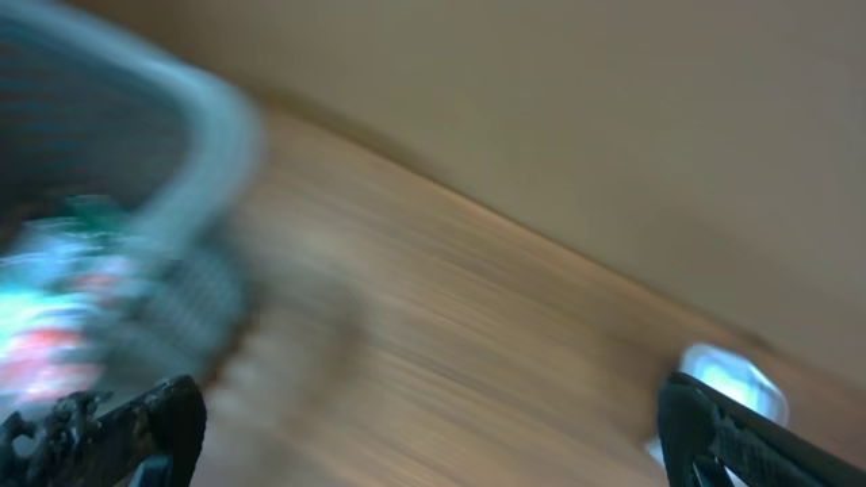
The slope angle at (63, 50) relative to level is 73 degrees.
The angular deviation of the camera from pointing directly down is 30 degrees.
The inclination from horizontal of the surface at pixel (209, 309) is 87 degrees.
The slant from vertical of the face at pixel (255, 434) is 90 degrees.
